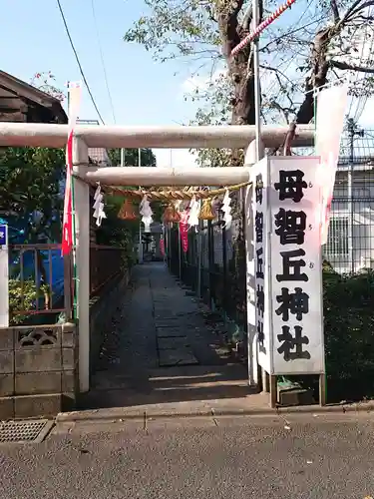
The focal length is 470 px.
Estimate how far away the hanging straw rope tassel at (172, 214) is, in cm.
766.8
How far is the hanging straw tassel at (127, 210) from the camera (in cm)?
697.3
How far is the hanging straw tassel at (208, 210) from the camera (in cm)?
707.0
